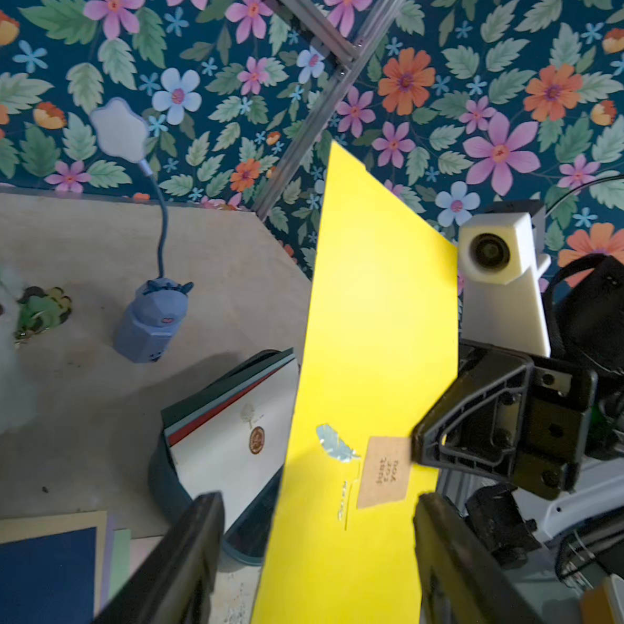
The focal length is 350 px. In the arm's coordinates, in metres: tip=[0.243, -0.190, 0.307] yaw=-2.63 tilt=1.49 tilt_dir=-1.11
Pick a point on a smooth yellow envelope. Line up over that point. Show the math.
Smooth yellow envelope: at (381, 330)
Spot straight below the gripper: (279, 547)
Error right in the image ≈ 0.015 m
Error up in the image ≈ 0.068 m
Image right, in the arm's axes = (cos(yaw), sin(yaw)) = (cos(-2.63), sin(-2.63)) = (-0.872, -0.490)
Image up, in the arm's axes = (-sin(yaw), cos(yaw)) = (0.490, -0.872)
Move = error right * image right + error up * image up = 0.015 * (-0.872, -0.490) + 0.068 * (0.490, -0.872) = (0.020, -0.067) m
New position = tip + move = (0.243, -0.190) + (0.020, -0.067) = (0.263, -0.257) m
Distance to move = sqrt(0.020^2 + (-0.067)^2) = 0.070 m
Lined up already (within 0.02 m)? 0.070 >= 0.02, so no
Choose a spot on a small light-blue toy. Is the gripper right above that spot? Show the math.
Small light-blue toy: at (156, 311)
Spot straight below the gripper: (279, 547)
Error right in the image ≈ -0.084 m
Error up in the image ≈ 0.274 m
Image right, in the arm's axes = (cos(yaw), sin(yaw)) = (cos(-2.63), sin(-2.63)) = (-0.872, -0.490)
Image up, in the arm's axes = (-sin(yaw), cos(yaw)) = (0.490, -0.872)
Move = error right * image right + error up * image up = -0.084 * (-0.872, -0.490) + 0.274 * (0.490, -0.872) = (0.208, -0.198) m
New position = tip + move = (0.243, -0.190) + (0.208, -0.198) = (0.451, -0.388) m
Distance to move = sqrt(0.208^2 + (-0.198)^2) = 0.287 m
Lined up (within 0.02 m)? 0.287 >= 0.02, so no
